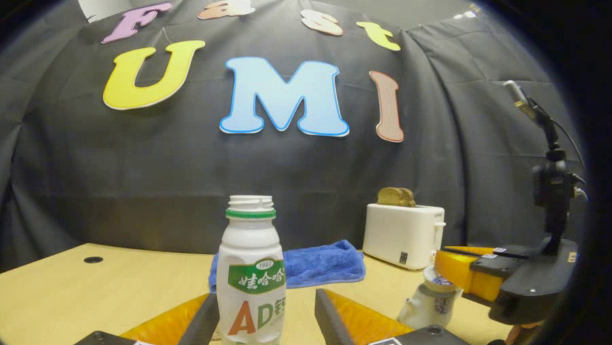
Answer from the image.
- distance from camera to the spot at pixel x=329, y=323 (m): 0.10
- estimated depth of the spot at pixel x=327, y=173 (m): 0.58
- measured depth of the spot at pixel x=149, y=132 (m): 0.47
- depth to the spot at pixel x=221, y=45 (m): 0.55
